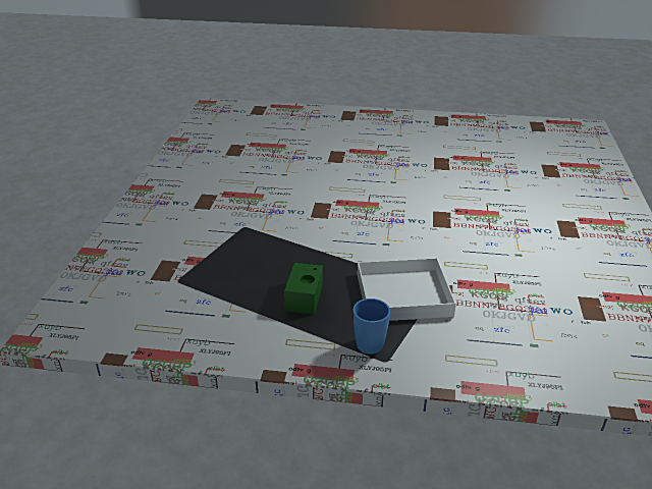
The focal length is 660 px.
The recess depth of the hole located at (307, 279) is 0.8 cm.
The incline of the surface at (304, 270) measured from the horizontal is 2°.
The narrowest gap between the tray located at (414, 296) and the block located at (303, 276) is 6.2 cm.
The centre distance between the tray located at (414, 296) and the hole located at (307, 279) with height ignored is 16.0 cm.
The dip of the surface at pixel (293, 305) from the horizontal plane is 90°.
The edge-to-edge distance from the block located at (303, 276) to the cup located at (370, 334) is 8.5 cm.
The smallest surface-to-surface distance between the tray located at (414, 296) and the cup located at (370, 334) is 2.8 cm.
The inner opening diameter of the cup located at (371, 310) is 4.9 cm.
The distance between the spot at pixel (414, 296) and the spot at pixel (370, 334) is 16.6 cm.
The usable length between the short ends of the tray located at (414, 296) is 13.6 cm.
